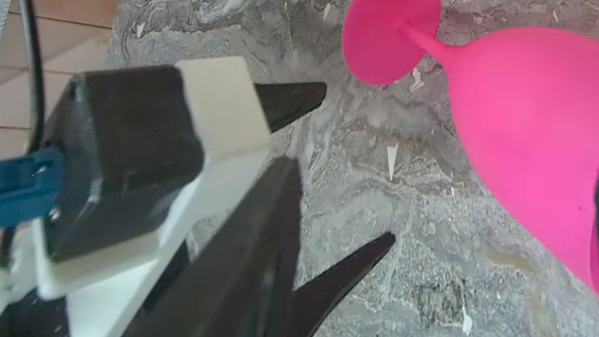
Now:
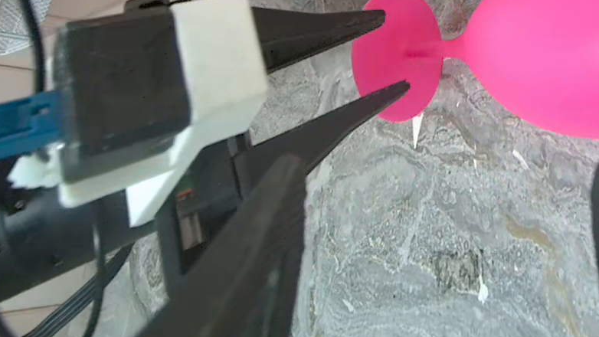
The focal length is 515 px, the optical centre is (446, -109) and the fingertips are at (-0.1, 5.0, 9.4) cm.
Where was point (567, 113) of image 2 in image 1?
[545, 135]
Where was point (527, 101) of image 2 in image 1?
[502, 131]
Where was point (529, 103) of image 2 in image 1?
[504, 132]
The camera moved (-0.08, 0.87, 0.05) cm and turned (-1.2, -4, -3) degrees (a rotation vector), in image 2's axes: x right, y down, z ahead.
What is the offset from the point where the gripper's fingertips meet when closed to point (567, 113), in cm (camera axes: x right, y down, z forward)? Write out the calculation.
Match in image 1: (545, 135)
Lens distortion: small, but non-square pixels can throw off triangulation
Estimated depth ≈ 20.0 cm
Right of the camera ≈ 4.7 cm
Down from the camera ≈ 8.1 cm
From the fingertips = (right, down, depth) - fingertips = (4.7, 8.1, 20.0) - (-0.1, 5.0, 9.4) = (4.8, 3.1, 10.6) cm
Is that point where the fingertips would close? no
